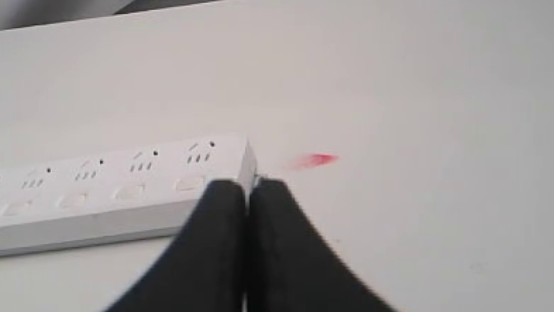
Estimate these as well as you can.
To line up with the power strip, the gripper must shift left.
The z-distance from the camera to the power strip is 45.0 cm.
